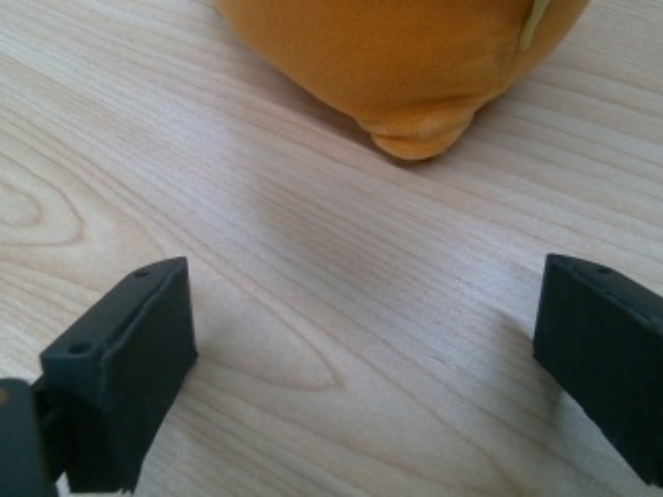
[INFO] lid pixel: can't see any lid
